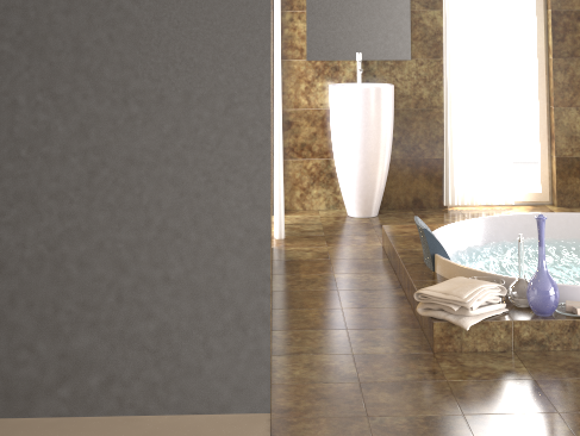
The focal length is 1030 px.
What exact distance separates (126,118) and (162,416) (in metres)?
1.03

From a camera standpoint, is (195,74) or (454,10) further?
(454,10)

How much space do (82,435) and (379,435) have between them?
99cm

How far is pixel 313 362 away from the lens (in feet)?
14.8

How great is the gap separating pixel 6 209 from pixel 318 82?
13.2 feet

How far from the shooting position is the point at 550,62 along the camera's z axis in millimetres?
7622

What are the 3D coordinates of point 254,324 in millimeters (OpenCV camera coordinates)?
(-125, 356, 3927)

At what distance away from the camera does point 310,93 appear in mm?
7589

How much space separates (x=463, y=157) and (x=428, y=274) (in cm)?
250

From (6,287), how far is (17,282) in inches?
1.6

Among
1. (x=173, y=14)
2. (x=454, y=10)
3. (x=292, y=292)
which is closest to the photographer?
(x=173, y=14)

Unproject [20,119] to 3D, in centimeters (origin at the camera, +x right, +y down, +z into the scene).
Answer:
(-97, -34, 378)

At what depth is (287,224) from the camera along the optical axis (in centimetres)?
723

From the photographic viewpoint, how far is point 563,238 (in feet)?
20.7

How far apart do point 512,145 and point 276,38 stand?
4.45m

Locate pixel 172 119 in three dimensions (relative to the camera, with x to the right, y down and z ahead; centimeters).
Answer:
(-43, -34, 379)

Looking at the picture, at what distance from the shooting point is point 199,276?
3.89m

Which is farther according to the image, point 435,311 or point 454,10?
point 454,10

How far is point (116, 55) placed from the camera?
3745 millimetres

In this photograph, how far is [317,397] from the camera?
4.12 metres

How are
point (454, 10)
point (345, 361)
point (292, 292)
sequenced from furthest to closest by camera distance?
1. point (454, 10)
2. point (292, 292)
3. point (345, 361)

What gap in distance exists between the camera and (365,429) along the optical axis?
12.6ft

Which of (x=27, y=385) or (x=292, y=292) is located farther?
(x=292, y=292)
